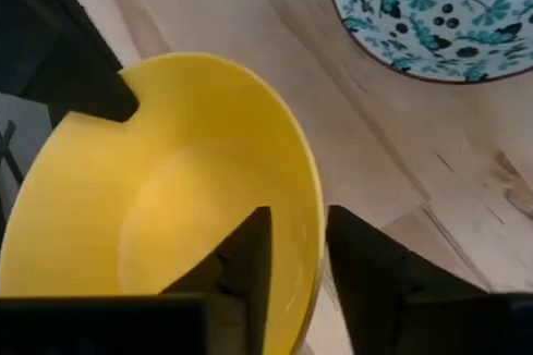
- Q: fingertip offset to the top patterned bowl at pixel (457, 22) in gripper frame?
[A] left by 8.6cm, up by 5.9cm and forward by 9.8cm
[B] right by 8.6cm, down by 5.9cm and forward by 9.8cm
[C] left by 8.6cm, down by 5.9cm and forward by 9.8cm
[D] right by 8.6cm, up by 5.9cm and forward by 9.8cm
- [D] right by 8.6cm, up by 5.9cm and forward by 9.8cm
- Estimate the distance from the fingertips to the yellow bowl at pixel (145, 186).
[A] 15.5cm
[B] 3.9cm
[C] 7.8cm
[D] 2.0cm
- [C] 7.8cm
